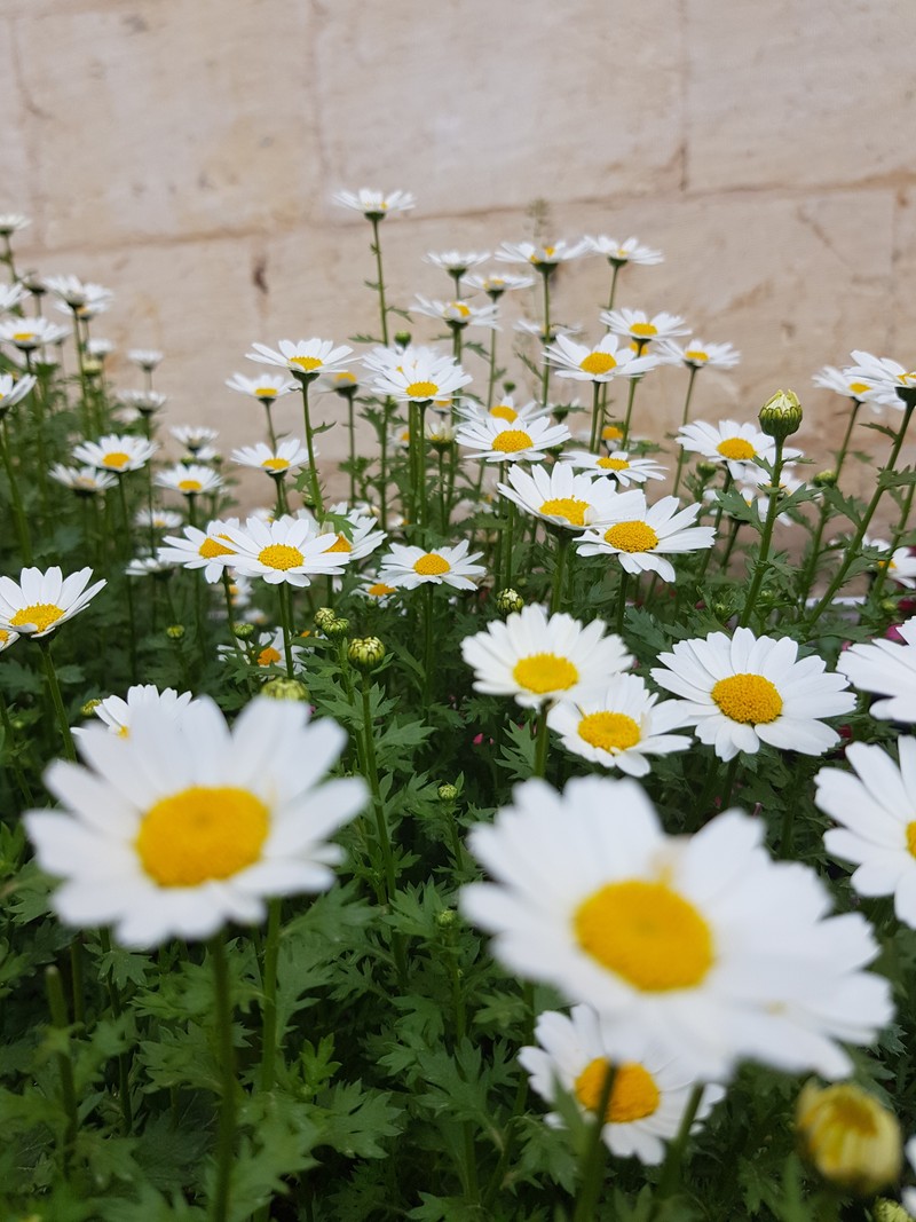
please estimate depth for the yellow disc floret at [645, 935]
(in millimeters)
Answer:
111 mm
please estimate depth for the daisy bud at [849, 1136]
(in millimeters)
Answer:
114 mm
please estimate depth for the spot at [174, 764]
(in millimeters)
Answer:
125 mm
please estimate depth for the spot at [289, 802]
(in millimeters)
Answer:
119 mm
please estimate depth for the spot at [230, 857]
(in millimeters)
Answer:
115 mm
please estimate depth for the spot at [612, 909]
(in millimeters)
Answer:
112 mm
